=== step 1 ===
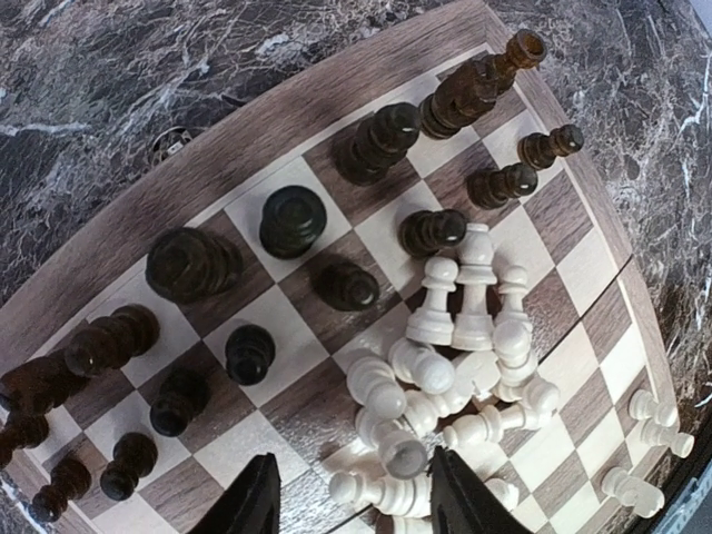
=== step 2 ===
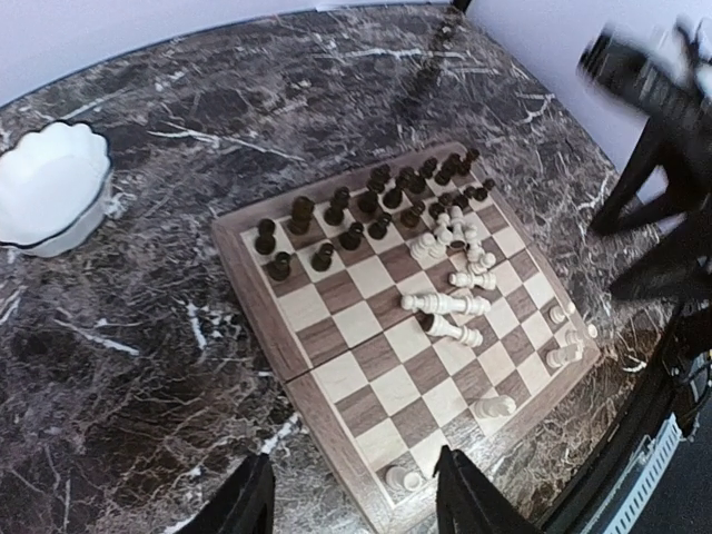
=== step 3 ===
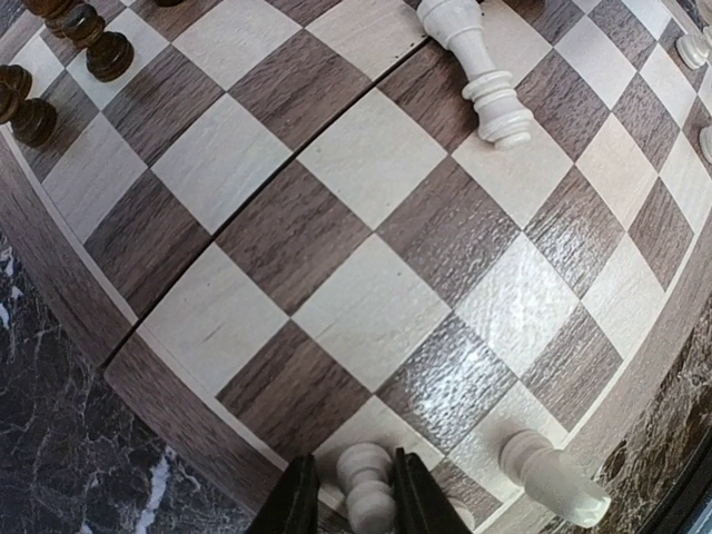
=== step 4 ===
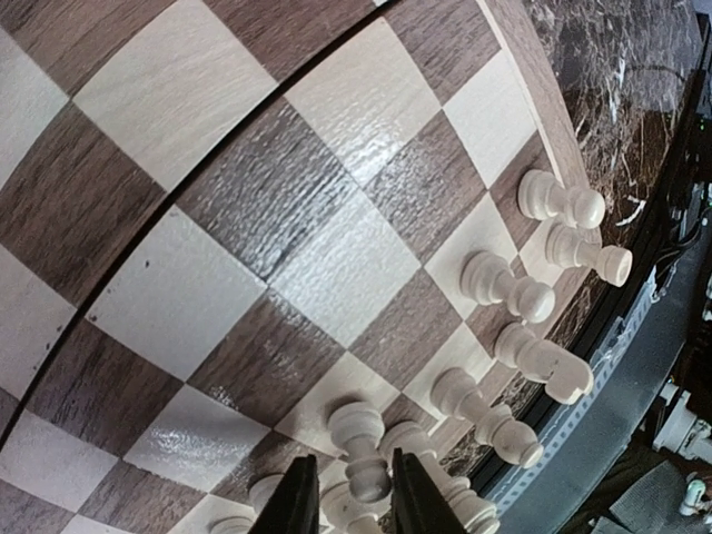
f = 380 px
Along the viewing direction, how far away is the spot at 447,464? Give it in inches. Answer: Estimated at 7.8 inches.
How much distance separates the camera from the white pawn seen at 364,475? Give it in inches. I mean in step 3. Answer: About 3.3 inches from the camera.
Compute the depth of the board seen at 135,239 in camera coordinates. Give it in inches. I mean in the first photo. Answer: Estimated at 4.4 inches.
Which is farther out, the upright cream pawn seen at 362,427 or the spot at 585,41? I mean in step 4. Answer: That would be the spot at 585,41.
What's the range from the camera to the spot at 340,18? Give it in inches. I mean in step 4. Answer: It's 2.8 inches away.
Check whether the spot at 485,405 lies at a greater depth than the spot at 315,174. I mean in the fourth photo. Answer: Yes
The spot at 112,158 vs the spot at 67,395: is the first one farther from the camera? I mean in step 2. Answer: Yes
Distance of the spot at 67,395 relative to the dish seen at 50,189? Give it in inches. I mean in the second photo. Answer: About 7.8 inches.
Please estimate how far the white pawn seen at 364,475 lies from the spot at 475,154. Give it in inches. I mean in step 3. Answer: Approximately 3.5 inches.
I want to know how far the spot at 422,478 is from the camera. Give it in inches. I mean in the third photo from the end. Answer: 9.9 inches.
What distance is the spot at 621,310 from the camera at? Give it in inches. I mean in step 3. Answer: Depth: 4.0 inches.
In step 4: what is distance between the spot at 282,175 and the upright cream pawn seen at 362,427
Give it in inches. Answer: Roughly 2.7 inches in a straight line.
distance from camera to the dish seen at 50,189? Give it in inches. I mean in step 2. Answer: Roughly 11.4 inches from the viewpoint.
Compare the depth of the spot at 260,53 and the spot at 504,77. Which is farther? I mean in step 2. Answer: The spot at 504,77, it's more distant.
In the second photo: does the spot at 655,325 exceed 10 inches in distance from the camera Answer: Yes
